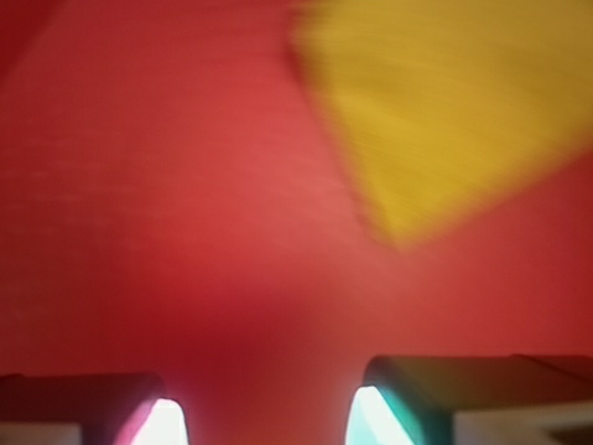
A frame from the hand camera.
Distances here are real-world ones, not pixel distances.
The Euclidean distance from the spot at (x=152, y=151) to the spot at (x=229, y=247) measures 4 centimeters.
The Euclidean distance from the spot at (x=175, y=103) to the spot at (x=405, y=6) measures 8 centimeters.
The Euclidean distance from the spot at (x=15, y=340) to the spot at (x=494, y=151) measures 17 centimeters.
From where the picture was taken, the spot at (x=15, y=340) is about 12 centimeters away.
The z-distance from the camera to the spot at (x=152, y=151) is 13 centimeters.
In camera coordinates, the spot at (x=405, y=6) has a depth of 13 centimeters.
